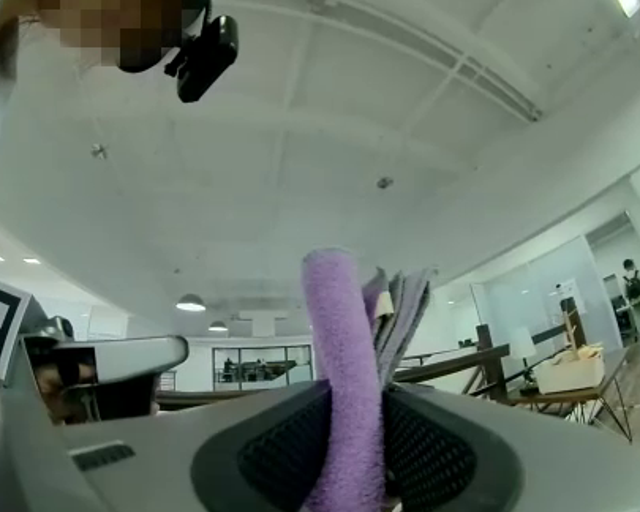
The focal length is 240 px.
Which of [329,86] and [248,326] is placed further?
[248,326]

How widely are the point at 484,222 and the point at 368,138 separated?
1.966 metres

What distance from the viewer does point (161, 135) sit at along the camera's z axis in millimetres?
2508

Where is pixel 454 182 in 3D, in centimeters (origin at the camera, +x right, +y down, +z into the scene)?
(209.9, -119.4, 330.4)

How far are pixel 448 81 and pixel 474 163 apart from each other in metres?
1.839

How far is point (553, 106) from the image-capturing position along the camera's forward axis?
1.682 metres

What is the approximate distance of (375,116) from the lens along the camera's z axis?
2453 millimetres

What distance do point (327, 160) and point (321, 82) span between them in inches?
42.08

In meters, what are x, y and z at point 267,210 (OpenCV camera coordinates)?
(-0.889, -0.759, 4.014)

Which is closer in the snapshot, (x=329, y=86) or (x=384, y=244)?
(x=329, y=86)

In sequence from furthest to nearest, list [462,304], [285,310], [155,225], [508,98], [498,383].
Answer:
[285,310]
[462,304]
[155,225]
[508,98]
[498,383]

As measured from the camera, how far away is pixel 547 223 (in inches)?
77.18

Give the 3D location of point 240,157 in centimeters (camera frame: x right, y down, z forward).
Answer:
(-105.2, -127.8, 297.7)

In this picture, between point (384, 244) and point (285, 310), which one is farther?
point (285, 310)

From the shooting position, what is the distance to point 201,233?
4385mm

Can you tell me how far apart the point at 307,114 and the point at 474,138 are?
7.187 ft

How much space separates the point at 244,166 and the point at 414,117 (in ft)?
7.448

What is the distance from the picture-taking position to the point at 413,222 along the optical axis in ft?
14.044

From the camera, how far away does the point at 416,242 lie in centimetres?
421.4

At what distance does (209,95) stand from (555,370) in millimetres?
3530

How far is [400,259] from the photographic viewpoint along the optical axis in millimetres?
4688

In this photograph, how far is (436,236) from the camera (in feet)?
12.165

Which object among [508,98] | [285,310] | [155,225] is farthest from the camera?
[285,310]
